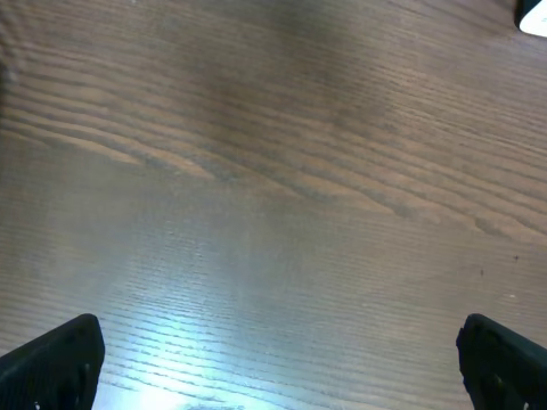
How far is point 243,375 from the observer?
309mm

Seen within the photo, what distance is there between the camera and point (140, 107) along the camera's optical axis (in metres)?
0.309

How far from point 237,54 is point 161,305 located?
0.223 meters

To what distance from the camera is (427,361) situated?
33.0 centimetres

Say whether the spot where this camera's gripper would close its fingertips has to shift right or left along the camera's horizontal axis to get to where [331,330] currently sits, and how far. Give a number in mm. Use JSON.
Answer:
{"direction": "right", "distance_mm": 50}

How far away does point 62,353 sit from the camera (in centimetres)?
7.9

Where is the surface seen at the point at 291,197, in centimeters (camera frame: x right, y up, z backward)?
(1.5, 0.6, -32.2)

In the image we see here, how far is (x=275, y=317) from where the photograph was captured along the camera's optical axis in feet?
1.034

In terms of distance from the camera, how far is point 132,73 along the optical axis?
1.014 feet

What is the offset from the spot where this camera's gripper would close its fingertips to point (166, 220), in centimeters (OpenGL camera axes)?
(-8.8, 2.1, -21.2)

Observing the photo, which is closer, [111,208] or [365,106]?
[111,208]

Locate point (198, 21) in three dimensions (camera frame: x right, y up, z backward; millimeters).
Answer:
(-64, 159, -318)

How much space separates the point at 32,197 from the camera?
295 mm

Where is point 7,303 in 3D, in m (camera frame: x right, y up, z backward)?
(-0.209, -0.077, -0.289)

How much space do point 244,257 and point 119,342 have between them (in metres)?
0.121

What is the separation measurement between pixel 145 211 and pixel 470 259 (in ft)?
0.964

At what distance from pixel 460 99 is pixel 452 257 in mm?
149

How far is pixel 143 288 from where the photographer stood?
303 millimetres

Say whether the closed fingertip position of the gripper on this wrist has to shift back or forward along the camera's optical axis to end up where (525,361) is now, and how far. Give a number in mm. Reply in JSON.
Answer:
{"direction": "back", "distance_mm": 25}

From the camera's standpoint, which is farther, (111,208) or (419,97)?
(419,97)

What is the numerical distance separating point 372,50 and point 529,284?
26.6cm

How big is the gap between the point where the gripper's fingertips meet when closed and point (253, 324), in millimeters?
228

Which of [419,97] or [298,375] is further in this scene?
[419,97]

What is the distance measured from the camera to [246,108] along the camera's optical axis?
12.59 inches

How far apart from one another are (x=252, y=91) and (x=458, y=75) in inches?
7.76
